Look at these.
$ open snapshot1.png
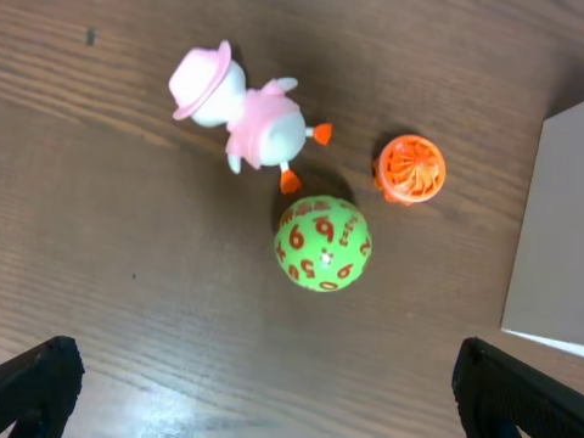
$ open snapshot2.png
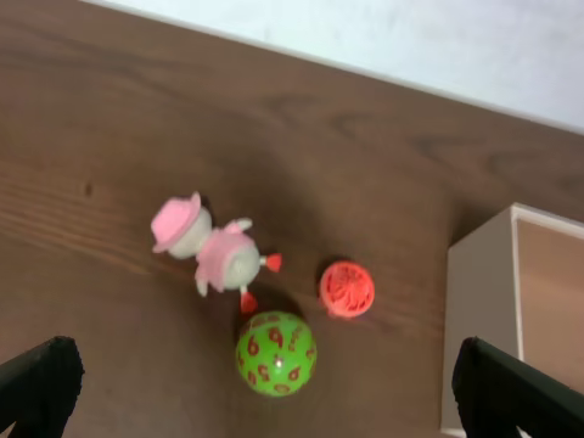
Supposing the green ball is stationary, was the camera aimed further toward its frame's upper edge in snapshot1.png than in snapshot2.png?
no

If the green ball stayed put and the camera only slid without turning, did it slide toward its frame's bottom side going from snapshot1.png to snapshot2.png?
no

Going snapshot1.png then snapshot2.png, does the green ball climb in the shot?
no

